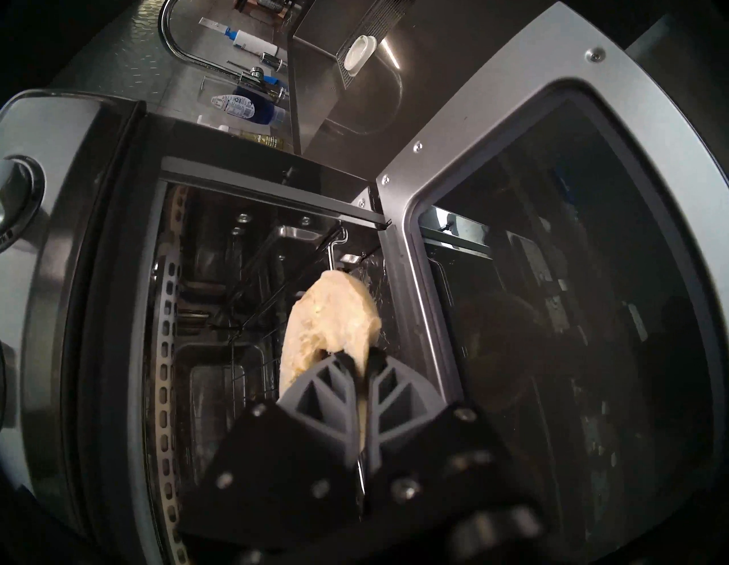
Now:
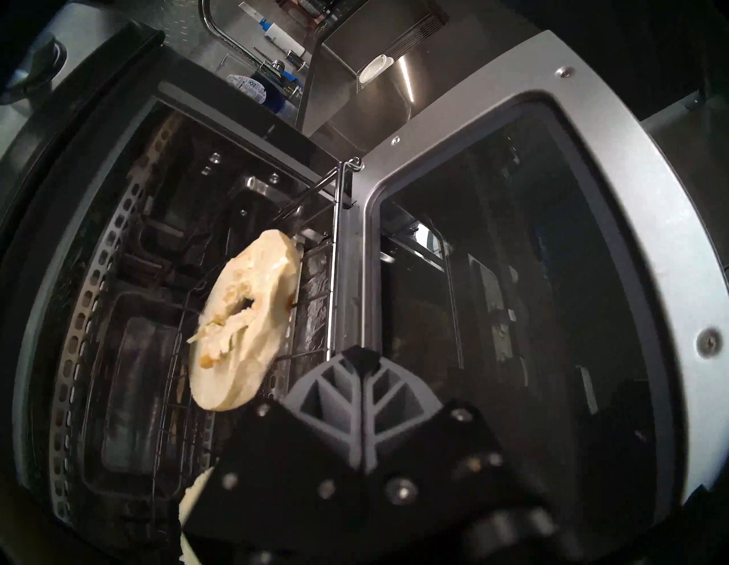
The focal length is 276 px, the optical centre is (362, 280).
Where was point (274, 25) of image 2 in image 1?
[240, 32]
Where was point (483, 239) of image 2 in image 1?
[534, 236]
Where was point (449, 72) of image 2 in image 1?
[445, 45]
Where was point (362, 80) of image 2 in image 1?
[348, 67]
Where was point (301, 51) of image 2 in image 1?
[274, 50]
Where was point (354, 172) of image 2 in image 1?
[381, 188]
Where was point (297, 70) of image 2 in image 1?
[276, 70]
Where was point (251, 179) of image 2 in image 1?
[283, 228]
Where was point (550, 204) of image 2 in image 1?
[603, 199]
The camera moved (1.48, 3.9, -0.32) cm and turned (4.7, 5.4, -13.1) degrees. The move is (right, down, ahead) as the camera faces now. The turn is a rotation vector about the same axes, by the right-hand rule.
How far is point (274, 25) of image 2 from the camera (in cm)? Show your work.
Same point in image 1: (240, 32)
Lens distortion: too large to triangulate
Depth by eye ≈ 86.7 cm
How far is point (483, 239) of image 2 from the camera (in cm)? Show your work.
Same point in image 1: (534, 236)
Lens distortion: too large to triangulate
Depth by eye ≈ 19.0 cm
